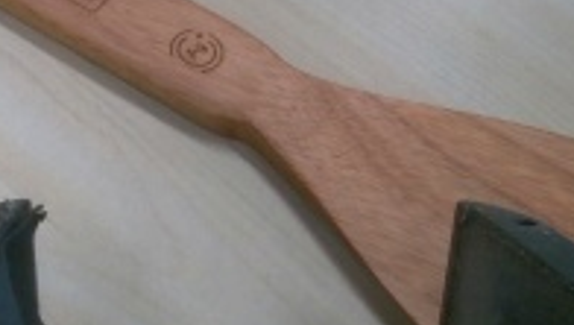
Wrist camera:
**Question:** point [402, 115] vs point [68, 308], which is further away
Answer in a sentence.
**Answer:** Between point [68, 308] and point [402, 115], the one that lies farther from the camera is point [402, 115].

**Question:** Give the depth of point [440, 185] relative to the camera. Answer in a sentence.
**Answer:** Measured from the camera, point [440, 185] is 14.0 cm away.

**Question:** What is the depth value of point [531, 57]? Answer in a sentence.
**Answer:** The picture puts point [531, 57] at a depth of 18.0 cm.

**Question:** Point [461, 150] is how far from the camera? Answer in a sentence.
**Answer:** Point [461, 150] has a depth from the camera of 14.7 cm.

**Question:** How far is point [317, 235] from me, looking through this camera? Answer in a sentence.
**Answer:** Point [317, 235] sits 13.8 cm from the camera.

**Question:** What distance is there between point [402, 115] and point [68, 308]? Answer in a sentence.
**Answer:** The distance separating point [402, 115] and point [68, 308] is roughly 8.2 cm.

